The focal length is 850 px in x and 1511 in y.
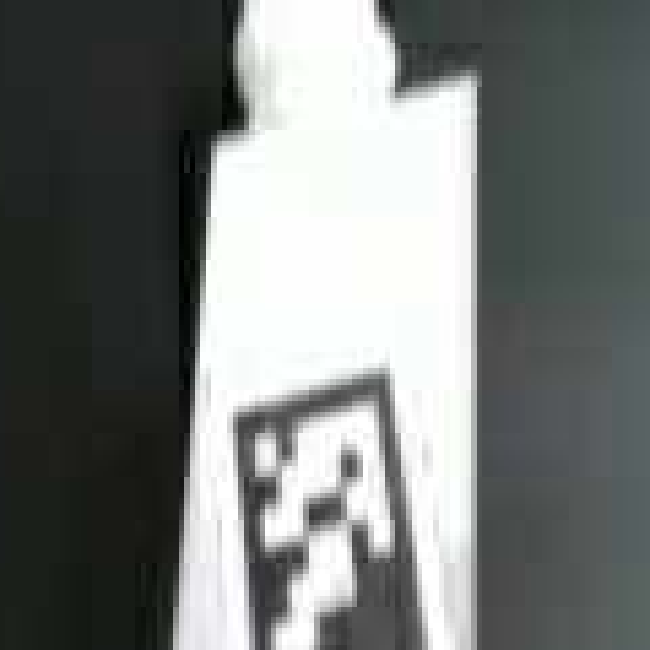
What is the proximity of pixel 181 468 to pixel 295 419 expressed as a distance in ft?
0.126

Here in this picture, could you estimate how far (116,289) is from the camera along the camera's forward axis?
0.140 m

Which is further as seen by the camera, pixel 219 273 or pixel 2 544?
pixel 2 544

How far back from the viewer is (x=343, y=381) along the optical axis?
10.4 cm

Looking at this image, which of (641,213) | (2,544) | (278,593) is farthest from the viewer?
(641,213)

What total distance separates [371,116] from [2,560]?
68 mm

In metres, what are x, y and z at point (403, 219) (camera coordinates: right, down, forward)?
(0.010, -0.008, 0.109)

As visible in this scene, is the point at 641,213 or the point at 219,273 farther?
the point at 641,213

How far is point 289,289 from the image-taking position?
106mm

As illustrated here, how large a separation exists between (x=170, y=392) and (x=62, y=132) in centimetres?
3.3

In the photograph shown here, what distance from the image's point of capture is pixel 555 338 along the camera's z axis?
145 millimetres

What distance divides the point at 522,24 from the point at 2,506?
0.332 feet

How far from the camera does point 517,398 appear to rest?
0.143 metres

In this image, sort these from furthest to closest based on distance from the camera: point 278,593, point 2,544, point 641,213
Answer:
point 641,213
point 2,544
point 278,593

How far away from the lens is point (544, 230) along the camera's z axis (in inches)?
5.88

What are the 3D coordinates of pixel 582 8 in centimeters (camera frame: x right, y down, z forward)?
(4.7, -3.3, 15.9)

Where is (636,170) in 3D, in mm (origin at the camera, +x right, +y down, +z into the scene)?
(54, -15, 153)

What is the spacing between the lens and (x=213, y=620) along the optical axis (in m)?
0.096

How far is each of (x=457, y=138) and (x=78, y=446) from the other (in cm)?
6.5

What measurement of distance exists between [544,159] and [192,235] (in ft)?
0.203

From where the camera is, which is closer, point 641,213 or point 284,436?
point 284,436

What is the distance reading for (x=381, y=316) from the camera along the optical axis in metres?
0.106

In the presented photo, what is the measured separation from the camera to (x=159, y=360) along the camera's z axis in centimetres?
13.8
